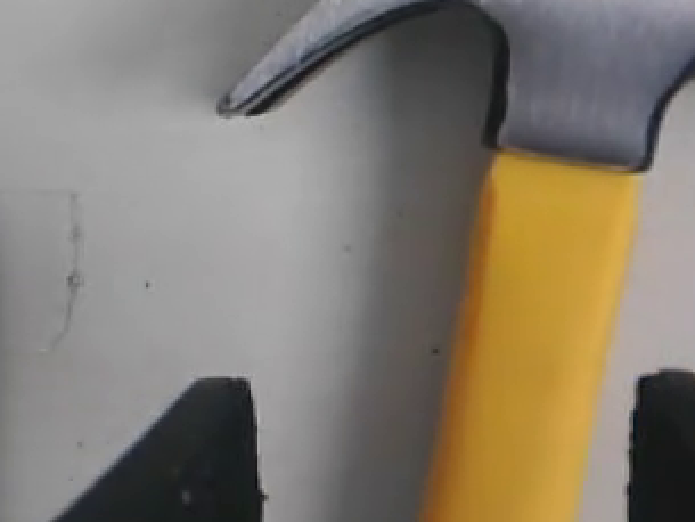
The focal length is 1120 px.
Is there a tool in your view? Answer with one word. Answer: Yes
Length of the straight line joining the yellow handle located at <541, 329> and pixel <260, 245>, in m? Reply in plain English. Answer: 0.055 m
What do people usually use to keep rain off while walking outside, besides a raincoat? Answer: An umbrella
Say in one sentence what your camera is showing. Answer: My camera shows part of a claw hammer with a yellow handle on a pale surface, with my dark gripper fingers on either side of the handle.
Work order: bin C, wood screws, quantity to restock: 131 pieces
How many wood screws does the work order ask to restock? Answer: The work order asks for 131 pieces.
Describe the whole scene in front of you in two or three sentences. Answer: A claw hammer with a metal head and a yellow handle lies on a pale grey or off-white surface marked with a few dark specks and a thin scuff. The hammer is only partly in view, with its head at the top and its handle running down out of the picture. My two dark gripper fingers show at the lower left and lower right, on either side of the handle.
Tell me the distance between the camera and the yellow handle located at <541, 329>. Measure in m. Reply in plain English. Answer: Roughly 0.174 m.
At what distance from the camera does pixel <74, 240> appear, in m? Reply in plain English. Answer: The depth is 0.210 m.
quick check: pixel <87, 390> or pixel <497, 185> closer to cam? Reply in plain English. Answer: Pixel <497, 185>.
